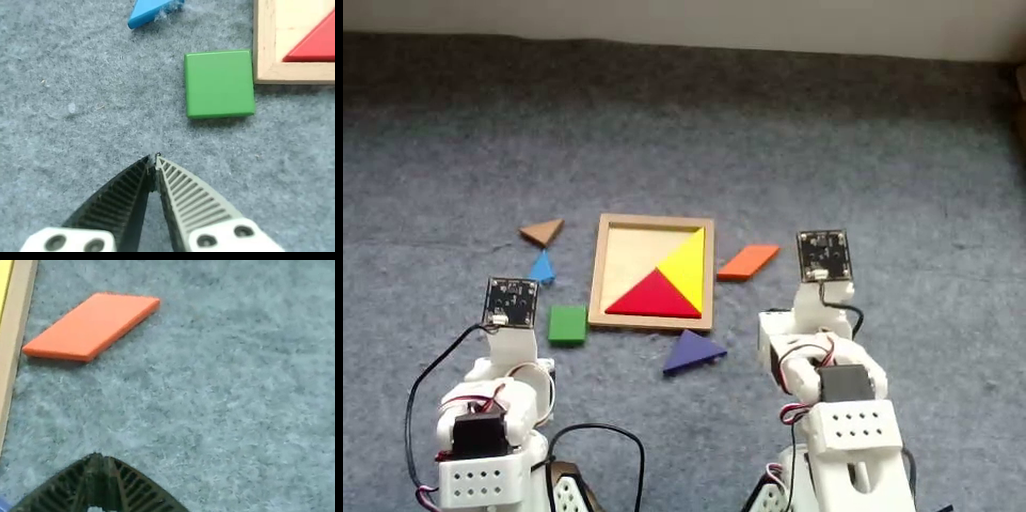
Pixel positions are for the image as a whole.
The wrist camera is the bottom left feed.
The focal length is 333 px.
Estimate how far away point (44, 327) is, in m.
0.180
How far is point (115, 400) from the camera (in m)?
0.170
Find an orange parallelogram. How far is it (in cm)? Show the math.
Pixel: (92, 326)
Endpoints: (77, 306), (107, 347)
Size in the image = sqrt((107 - 77)^2 + (347 - 306)^2) = 51 px
Actual size ≈ 2.7 cm
Distance from the camera = focal length * actual size / size in the image = 333 * 2.7 / 51 = 17.6 cm
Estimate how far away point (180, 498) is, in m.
0.160
